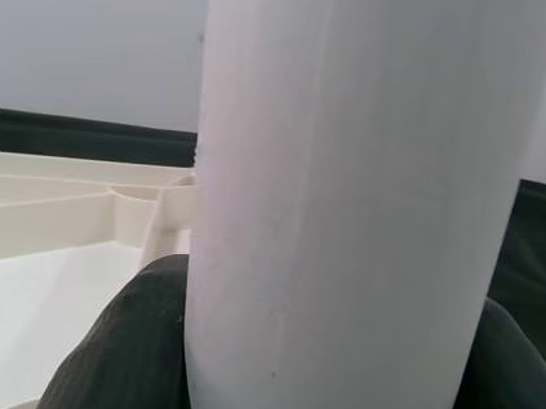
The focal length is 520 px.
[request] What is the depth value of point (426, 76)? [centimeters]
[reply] 5.1 centimeters
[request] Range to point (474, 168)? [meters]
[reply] 0.054 meters
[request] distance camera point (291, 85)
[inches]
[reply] 2.0 inches
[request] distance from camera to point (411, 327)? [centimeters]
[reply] 5.4 centimeters
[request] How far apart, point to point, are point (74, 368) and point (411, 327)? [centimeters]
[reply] 3.8 centimeters
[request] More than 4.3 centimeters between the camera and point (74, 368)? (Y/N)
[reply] Y
